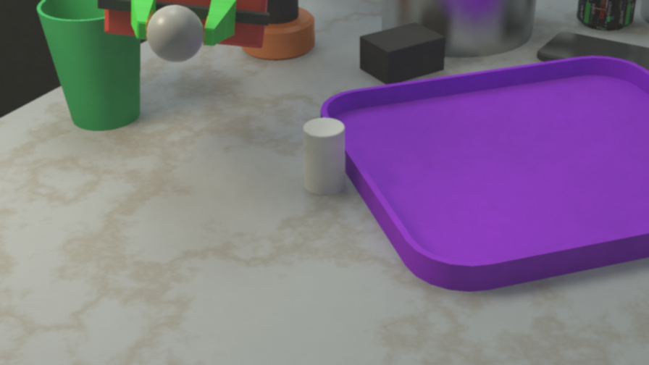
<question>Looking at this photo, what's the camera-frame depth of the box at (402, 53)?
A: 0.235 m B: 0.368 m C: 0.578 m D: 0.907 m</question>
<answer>D</answer>
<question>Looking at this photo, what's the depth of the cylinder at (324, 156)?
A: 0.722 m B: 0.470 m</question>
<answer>A</answer>
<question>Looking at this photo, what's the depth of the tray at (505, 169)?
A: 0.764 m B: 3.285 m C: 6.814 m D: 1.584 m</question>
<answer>A</answer>
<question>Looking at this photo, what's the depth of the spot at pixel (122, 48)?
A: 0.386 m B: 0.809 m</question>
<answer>B</answer>
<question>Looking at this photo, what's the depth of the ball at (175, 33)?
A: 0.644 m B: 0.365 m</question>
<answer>A</answer>
